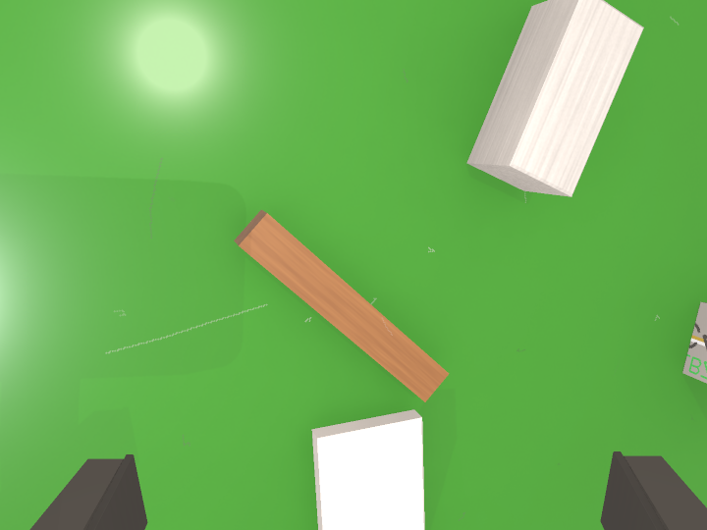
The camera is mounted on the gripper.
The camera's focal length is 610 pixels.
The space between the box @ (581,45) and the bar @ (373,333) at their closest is 2 inches.
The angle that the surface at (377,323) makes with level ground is 0°.
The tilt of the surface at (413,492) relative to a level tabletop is 0°.
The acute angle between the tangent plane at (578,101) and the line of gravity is 90°.
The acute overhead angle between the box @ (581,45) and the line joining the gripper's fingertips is 66°.
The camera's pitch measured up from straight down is 21°.
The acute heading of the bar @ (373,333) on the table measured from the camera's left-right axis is 43°.
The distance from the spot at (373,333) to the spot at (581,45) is 4 inches.
